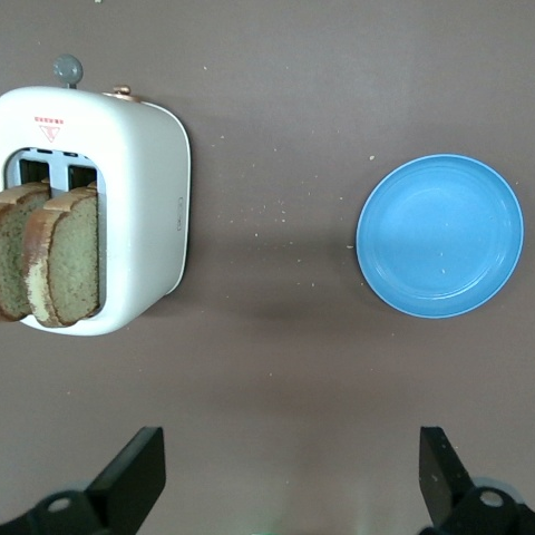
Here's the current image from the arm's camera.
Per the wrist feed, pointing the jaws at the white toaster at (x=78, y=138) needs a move up.
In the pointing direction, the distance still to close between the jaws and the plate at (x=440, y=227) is 14.7 inches.
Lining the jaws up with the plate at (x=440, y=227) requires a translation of 6.2 inches to the right and 3.3 inches up.
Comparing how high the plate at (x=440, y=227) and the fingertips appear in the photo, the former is higher.
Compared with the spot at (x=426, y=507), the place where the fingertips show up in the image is higher.
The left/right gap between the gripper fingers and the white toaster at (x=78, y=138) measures 7.6 inches to the left.
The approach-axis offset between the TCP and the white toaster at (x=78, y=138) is 8.2 inches.
